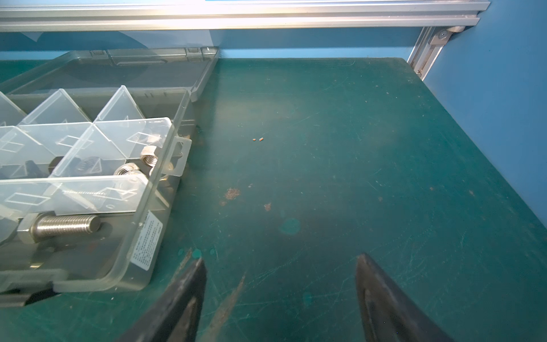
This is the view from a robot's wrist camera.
Measure the gap from the fingertips to the nuts at 148,158.
Options: 7 centimeters | 33 centimeters | 20 centimeters | 12 centimeters
Answer: 20 centimeters
how far do I still have to push forward to be even with the silver screw at 64,227
Options: 7 centimeters | 42 centimeters | 13 centimeters | 23 centimeters
Answer: 7 centimeters
Should the hand be moved left or right to match up with the silver screw at 64,227?
Options: right | left
Answer: left
